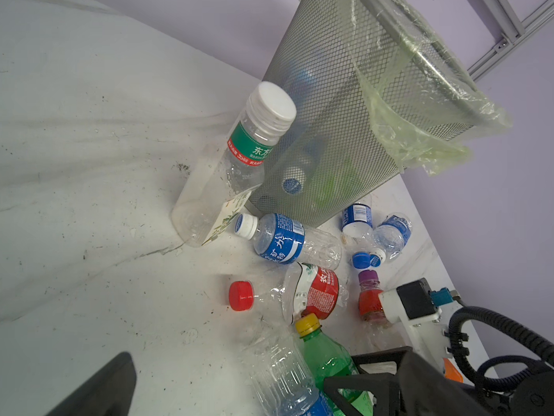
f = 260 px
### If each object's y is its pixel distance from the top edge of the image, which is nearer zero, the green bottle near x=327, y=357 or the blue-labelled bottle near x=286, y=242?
the blue-labelled bottle

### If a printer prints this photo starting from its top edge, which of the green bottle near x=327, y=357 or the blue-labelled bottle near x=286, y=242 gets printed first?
the blue-labelled bottle

